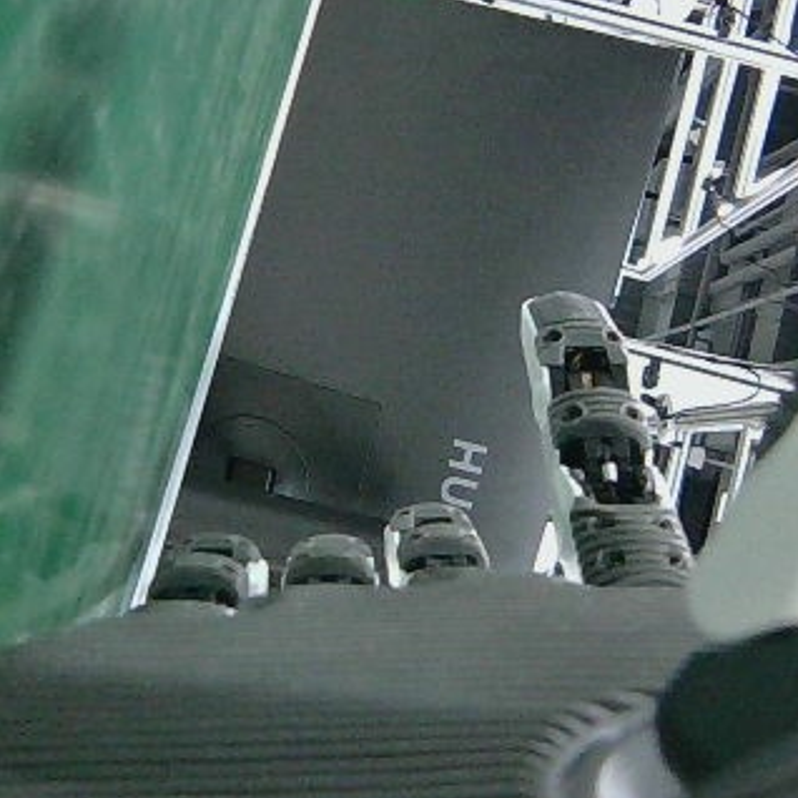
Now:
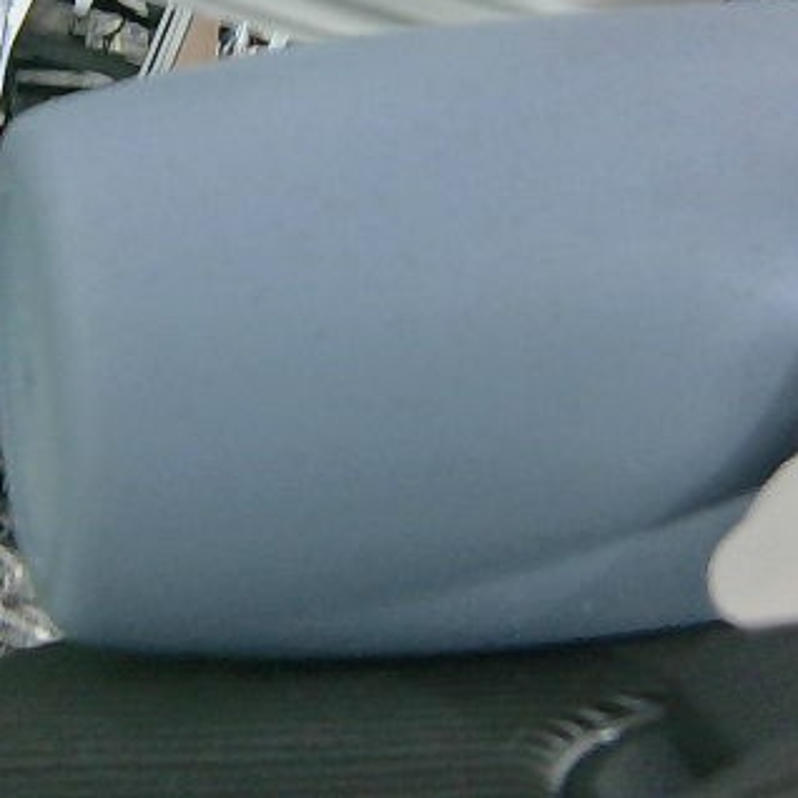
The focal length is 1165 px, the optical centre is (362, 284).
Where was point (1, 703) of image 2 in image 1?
on the gripper
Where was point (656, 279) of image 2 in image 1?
out of view
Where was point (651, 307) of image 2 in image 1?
out of view
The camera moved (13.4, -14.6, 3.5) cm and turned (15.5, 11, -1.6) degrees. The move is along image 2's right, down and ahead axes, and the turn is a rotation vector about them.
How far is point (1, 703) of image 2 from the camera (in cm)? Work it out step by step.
In image 1: it moves with the camera, so can't triangulate
Estimated depth ≈ 9.0 cm
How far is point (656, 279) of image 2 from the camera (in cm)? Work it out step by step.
In image 1: out of view, so can't triangulate
Estimated depth ≈ 10.1 cm
